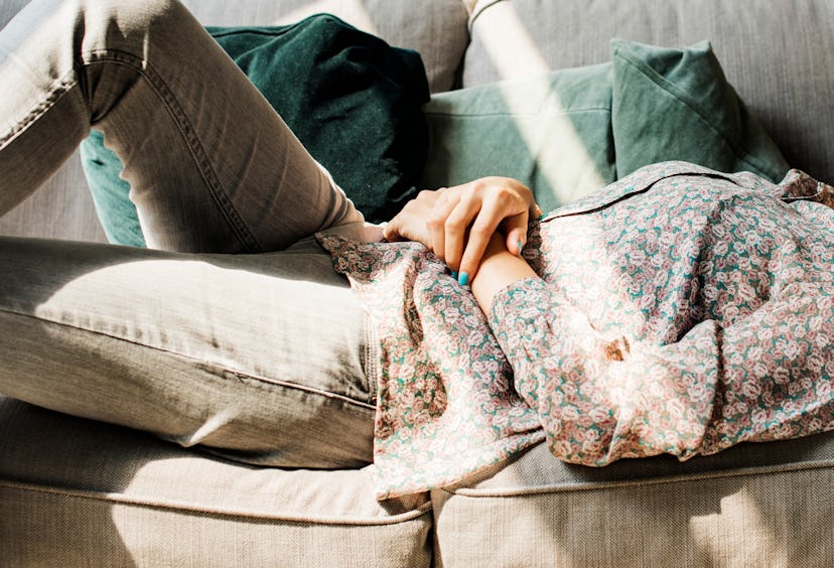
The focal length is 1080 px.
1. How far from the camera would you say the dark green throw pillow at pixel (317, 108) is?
110.4 centimetres
